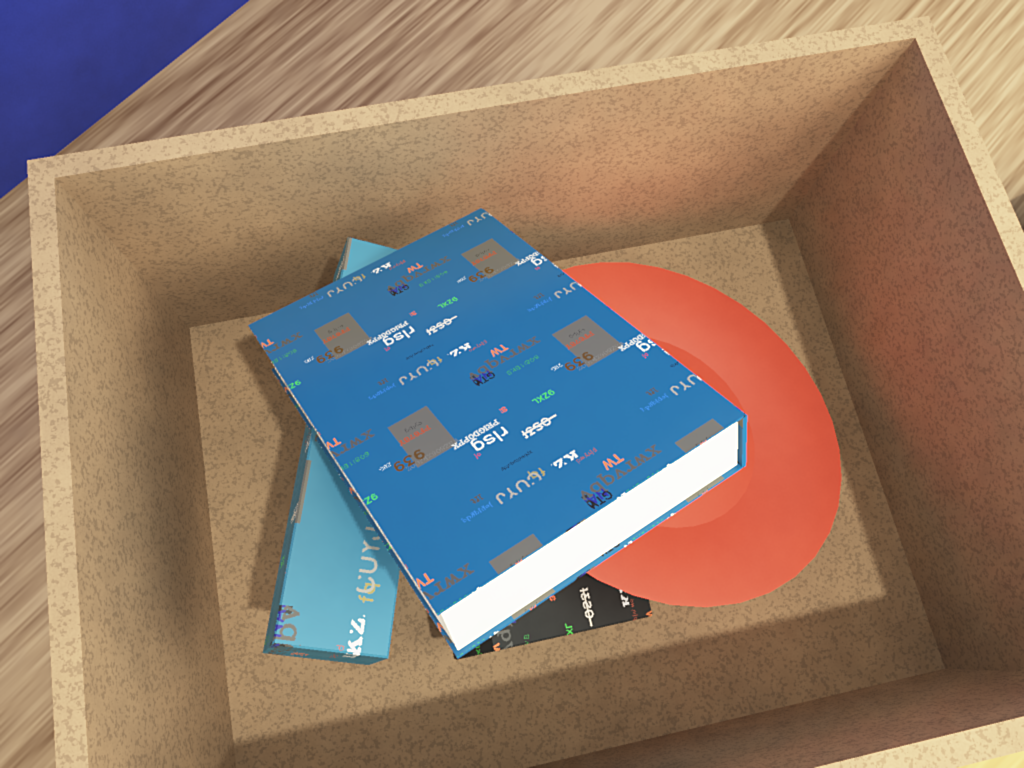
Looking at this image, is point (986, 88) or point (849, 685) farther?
point (986, 88)

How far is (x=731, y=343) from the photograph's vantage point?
0.48 metres

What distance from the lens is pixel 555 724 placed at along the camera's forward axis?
1.459ft

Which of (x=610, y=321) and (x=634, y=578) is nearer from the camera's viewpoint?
(x=610, y=321)

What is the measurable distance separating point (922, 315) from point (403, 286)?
255 millimetres

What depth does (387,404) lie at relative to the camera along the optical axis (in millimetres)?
320

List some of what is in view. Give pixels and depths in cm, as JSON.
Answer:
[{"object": "book", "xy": [496, 419], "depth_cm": 30.4}]

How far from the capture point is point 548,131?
1.282 feet

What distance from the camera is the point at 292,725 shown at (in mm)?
441

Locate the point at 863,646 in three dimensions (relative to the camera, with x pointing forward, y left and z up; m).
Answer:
(0.462, -0.192, -0.144)

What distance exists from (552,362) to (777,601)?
23.6cm

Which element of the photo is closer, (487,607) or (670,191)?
(487,607)

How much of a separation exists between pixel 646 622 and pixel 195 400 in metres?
0.28

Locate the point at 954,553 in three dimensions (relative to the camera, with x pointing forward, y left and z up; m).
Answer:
(0.430, -0.225, -0.086)

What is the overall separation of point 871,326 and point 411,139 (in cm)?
27.1

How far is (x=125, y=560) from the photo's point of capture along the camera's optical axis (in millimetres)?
344

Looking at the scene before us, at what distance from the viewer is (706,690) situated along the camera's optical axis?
0.45m

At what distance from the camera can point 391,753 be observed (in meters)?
0.44
